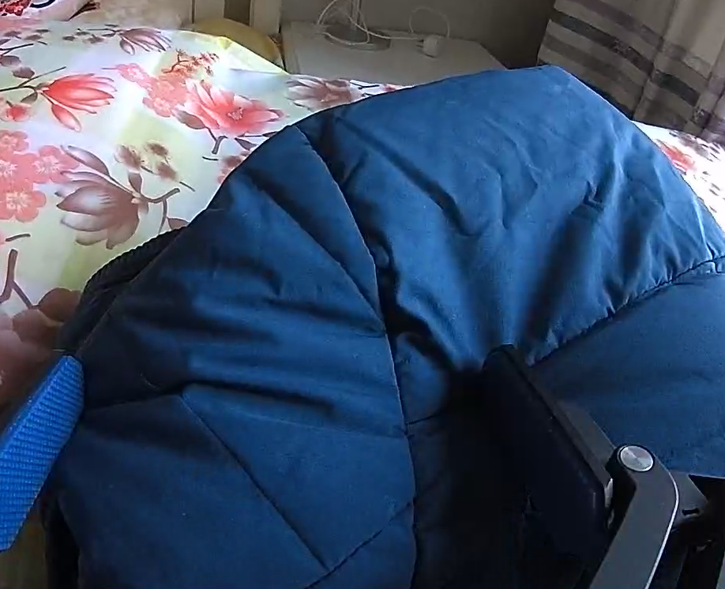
The point at 200,74 — depth (meters)?
0.354 metres
The point at 324,513 is how far from the camera (meters)?
0.084 metres
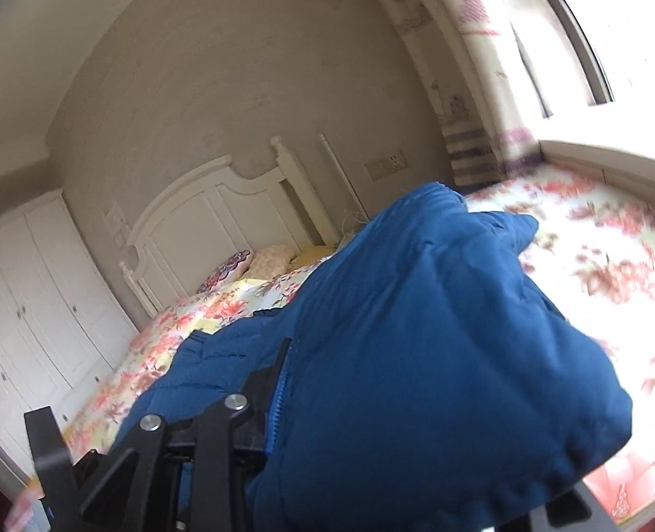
The point at 418,151 — depth (meters)?
1.191 metres
The point at 546,246 is how far from the camera (meters)?
0.274 metres
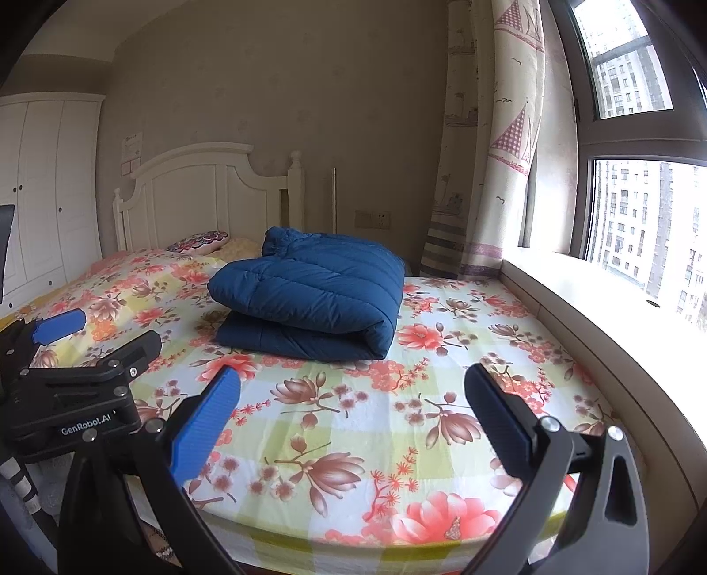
The point at 246,293 — depth (meters)?
0.311 metres
The point at 581,235 is how far from the camera (meters)?
0.759 metres
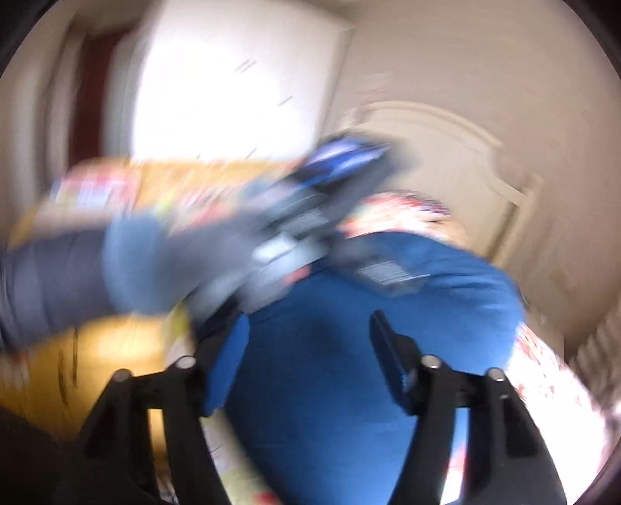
The point at 183,173 — depth (meters)?
1.109 metres
The point at 358,92 is how far from the camera (meters)?
1.702 metres
